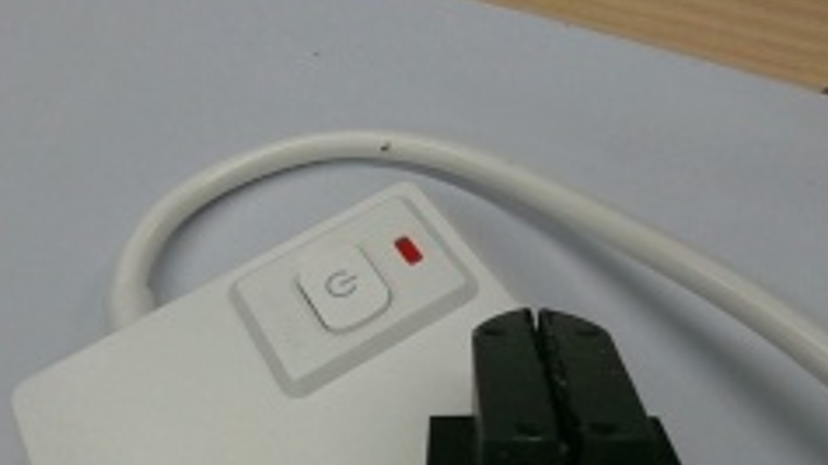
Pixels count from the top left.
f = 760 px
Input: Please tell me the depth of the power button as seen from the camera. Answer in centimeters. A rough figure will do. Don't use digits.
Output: Fourteen centimetres.
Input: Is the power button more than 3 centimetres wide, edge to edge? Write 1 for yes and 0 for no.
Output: 0
